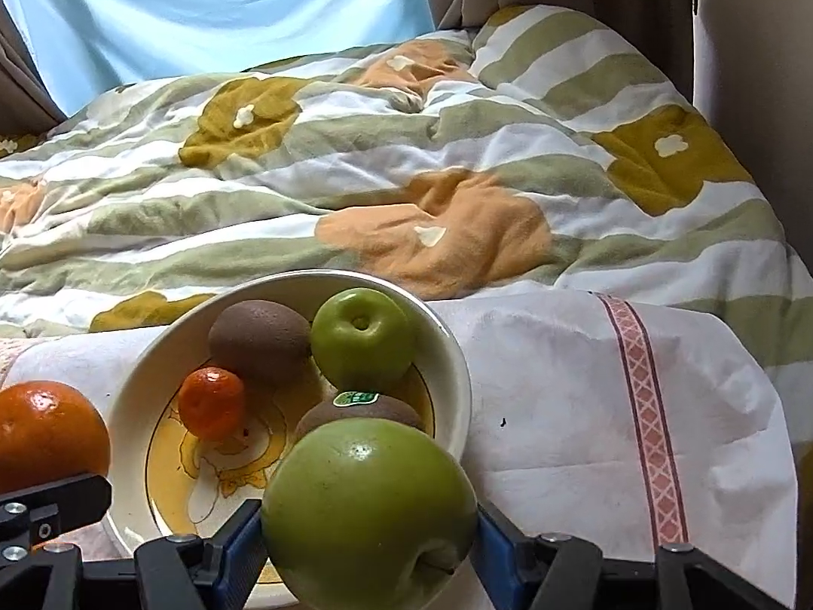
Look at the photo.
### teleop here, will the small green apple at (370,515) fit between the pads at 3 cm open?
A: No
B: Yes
A

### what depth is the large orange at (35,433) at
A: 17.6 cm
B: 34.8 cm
A

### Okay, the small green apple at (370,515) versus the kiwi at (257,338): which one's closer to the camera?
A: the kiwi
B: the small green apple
B

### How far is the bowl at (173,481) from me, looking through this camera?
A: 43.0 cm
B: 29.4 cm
B

